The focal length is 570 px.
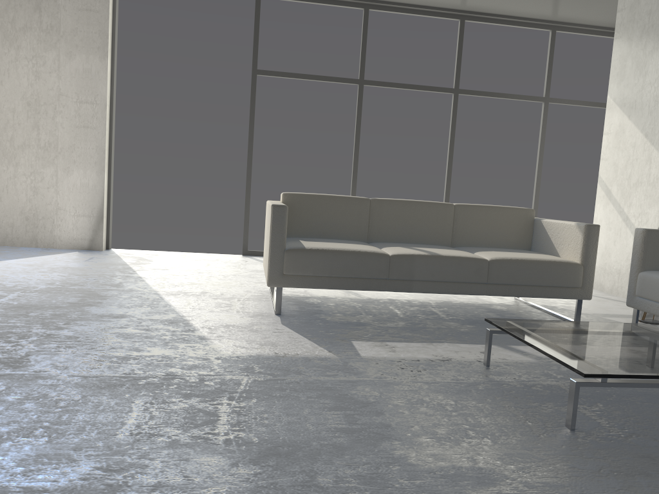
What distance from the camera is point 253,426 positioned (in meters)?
1.63

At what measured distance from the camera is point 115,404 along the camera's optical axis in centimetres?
172

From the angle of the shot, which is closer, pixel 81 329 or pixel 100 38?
pixel 81 329

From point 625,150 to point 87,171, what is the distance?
14.9 feet

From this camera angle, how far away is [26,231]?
200 inches

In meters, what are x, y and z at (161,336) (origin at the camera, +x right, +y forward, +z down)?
(-0.74, 2.50, 0.39)

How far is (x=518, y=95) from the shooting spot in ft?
18.8

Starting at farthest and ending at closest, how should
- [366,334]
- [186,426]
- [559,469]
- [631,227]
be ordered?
[631,227] > [366,334] > [186,426] > [559,469]

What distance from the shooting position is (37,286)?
339 centimetres

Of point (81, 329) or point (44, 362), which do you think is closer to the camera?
point (44, 362)

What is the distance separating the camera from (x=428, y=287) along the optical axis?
3.16m

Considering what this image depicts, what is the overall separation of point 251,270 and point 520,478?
3387 mm

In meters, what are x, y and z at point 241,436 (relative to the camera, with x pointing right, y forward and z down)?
(-0.24, 1.56, 0.52)

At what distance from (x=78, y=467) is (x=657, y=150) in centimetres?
430

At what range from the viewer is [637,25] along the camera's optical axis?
14.7ft

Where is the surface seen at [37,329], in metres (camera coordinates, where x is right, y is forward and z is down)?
(-1.27, 2.48, 0.36)

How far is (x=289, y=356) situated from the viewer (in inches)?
91.9

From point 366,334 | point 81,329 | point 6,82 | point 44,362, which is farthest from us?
point 6,82

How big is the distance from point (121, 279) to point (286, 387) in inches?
88.2

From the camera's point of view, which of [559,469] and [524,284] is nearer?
[559,469]

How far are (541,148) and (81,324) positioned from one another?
15.8 ft

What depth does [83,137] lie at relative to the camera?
16.6ft

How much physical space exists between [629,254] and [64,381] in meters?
4.11
